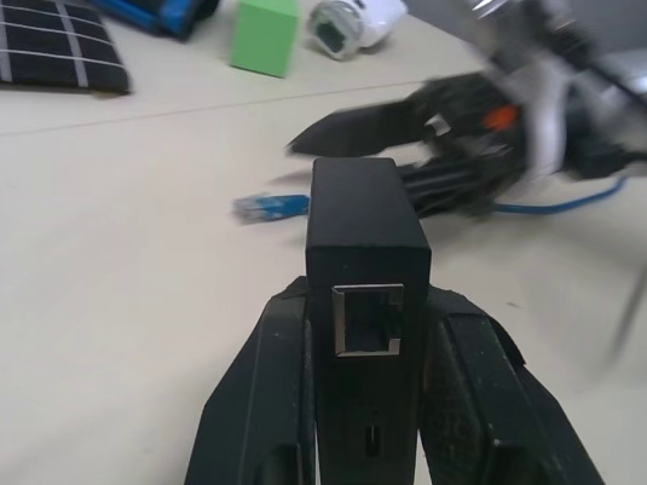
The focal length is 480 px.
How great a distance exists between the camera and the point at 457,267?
0.261m

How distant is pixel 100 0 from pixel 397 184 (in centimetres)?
36.9

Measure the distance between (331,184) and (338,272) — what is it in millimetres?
30

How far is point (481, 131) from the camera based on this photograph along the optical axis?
0.219 metres

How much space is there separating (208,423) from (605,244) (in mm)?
336

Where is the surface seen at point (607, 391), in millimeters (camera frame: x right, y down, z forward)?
(135, 71, 223)

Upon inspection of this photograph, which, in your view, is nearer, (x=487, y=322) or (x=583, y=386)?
(x=487, y=322)

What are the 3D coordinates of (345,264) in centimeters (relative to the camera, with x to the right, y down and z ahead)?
(0.3, 0.4, 7.6)

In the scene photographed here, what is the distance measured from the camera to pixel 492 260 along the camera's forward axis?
10.82 inches

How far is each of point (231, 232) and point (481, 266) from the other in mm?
139

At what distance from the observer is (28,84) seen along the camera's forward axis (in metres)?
0.273

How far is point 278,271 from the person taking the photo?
0.223 metres

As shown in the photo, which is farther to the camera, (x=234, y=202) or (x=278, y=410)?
(x=234, y=202)

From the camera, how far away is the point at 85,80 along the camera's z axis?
0.286 m

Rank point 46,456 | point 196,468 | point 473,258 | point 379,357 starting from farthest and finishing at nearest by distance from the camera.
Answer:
1. point 473,258
2. point 46,456
3. point 379,357
4. point 196,468

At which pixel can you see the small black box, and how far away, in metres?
(365, 301), 0.079 metres

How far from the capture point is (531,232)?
309 millimetres

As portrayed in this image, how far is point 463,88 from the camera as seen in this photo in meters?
0.232
